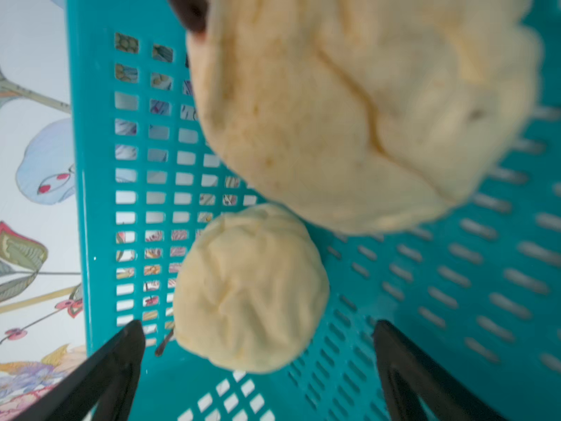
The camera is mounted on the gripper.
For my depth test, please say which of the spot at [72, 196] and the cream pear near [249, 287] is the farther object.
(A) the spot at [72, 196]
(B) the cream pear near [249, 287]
A
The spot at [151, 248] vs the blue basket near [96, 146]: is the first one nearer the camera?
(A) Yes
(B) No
B
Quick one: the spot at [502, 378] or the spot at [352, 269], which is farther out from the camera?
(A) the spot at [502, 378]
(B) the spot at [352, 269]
B
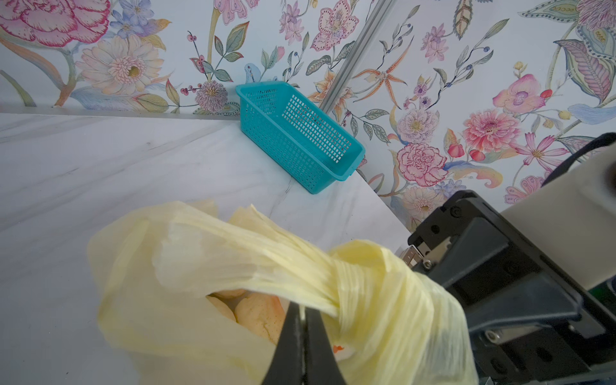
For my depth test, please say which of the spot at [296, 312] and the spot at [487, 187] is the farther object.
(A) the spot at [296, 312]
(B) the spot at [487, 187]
B
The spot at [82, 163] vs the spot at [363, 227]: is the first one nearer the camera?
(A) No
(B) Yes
B
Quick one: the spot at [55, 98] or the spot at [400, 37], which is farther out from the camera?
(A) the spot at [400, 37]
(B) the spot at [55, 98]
A
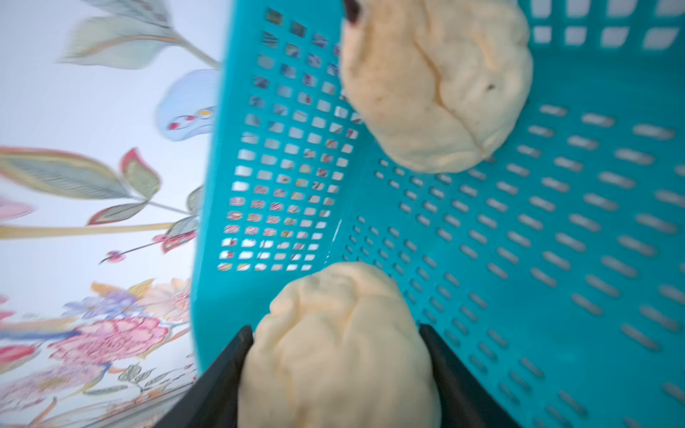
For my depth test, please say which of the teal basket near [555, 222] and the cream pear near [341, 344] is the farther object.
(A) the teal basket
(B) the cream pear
A
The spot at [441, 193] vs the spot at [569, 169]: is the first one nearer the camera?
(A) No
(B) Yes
A
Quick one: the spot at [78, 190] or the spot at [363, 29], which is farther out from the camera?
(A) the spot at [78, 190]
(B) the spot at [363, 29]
A
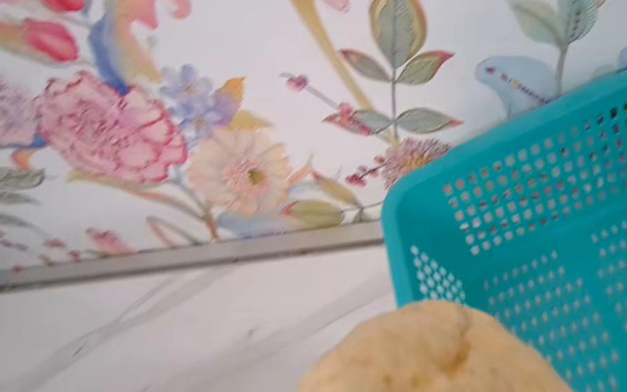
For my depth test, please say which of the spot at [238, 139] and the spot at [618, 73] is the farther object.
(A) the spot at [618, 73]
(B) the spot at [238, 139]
B
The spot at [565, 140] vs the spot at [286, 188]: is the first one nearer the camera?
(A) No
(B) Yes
B
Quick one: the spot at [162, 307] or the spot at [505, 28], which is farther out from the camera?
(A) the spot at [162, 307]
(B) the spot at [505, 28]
A
